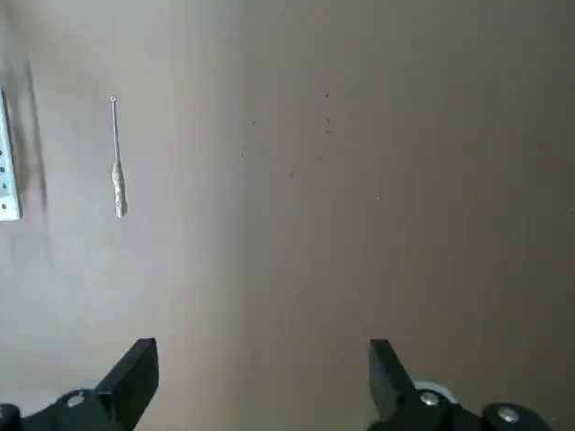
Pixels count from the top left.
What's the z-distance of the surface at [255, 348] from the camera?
25.1 inches.
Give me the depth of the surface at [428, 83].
22.0 inches.
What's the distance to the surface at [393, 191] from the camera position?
23.1 inches.
